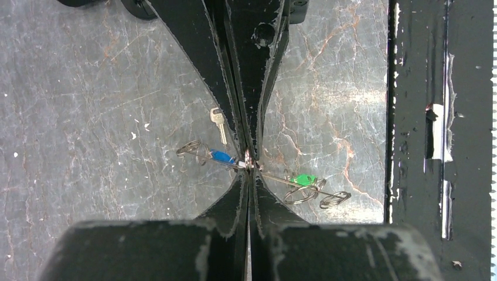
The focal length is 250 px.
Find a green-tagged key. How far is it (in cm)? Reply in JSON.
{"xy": [304, 178], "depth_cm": 33.7}
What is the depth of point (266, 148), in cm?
34.5
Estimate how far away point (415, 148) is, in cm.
31.9
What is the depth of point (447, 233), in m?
0.308
